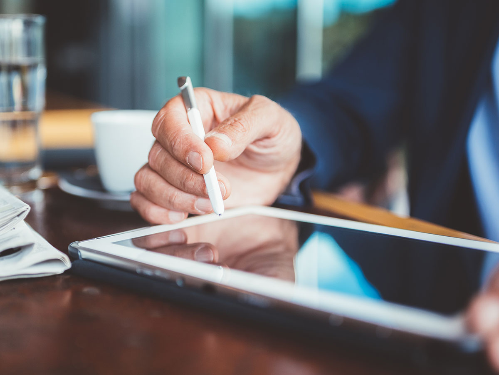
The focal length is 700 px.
**Question:** Depth to the white coffee cup, please. (in mm)
**Answer:** 549

**Question:** Tell me: the white stylus or the tablet screen, which is nearer the camera?
**Answer:** tablet screen

**Question:** The spot at pixel (226, 146) is how far from the camera, in mm?
**Answer:** 441

**Question:** The spot at pixel (450, 34): more than 300 millimeters from the lens or not?
**Answer:** Yes

**Question:** The white stylus located at (200, 134) is how far from the white coffee cup located at (121, 145), in mm?
**Answer:** 110

